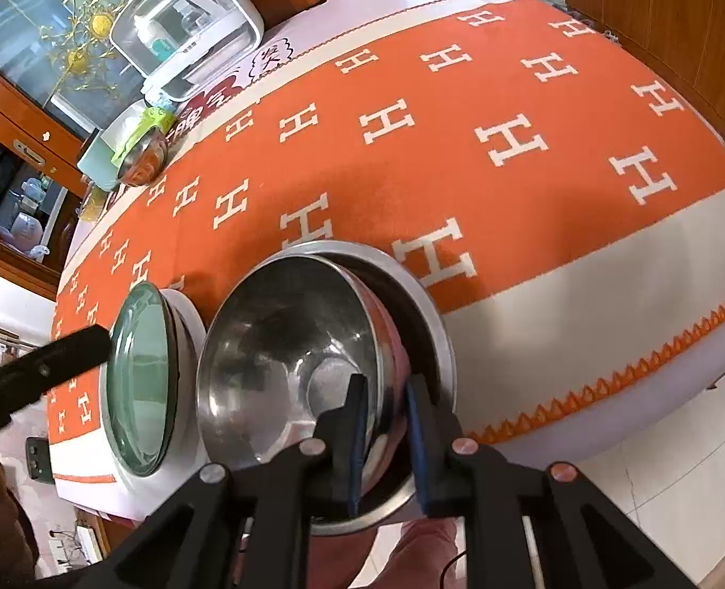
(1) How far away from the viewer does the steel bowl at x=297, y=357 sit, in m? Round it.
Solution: 0.17 m.
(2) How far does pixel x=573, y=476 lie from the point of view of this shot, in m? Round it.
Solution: 0.06 m.
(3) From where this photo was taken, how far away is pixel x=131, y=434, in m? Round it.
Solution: 0.24 m.
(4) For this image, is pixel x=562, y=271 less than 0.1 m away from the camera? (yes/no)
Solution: No.
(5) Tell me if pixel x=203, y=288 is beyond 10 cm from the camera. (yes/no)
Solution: Yes.
